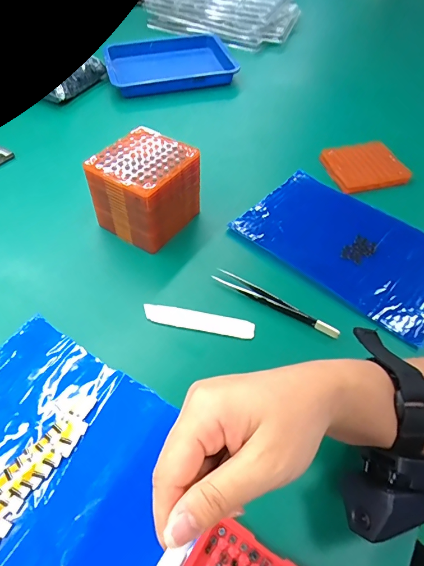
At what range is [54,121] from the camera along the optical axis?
0.555 m

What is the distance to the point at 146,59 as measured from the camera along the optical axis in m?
0.651

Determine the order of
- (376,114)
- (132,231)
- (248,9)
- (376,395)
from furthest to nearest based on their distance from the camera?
(248,9) → (376,114) → (132,231) → (376,395)

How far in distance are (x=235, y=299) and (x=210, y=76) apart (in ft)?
1.429

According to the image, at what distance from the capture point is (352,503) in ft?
0.708

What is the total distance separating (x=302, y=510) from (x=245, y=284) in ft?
0.627

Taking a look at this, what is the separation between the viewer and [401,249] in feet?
1.298

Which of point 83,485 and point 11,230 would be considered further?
point 11,230

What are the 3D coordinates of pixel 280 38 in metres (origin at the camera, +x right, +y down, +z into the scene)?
(0.132, -0.472, 0.712)

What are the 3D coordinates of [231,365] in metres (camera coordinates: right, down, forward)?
(0.017, 0.071, 0.318)

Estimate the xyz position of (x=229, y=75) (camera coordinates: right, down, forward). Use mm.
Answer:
(28, -340, 605)

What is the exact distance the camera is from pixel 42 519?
0.819 ft

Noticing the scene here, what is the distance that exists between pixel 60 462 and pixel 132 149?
288 mm

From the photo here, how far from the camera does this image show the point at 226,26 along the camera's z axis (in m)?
0.728

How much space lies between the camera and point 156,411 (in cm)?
29.1

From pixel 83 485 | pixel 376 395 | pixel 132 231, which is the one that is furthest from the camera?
pixel 132 231

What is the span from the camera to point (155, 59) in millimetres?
656

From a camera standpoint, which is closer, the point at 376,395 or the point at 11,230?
the point at 376,395

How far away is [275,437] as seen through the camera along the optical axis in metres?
0.176

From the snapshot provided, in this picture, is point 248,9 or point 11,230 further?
point 248,9

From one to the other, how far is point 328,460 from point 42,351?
0.249 meters

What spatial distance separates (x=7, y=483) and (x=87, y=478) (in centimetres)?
5.4

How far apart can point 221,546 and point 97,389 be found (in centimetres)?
14.3
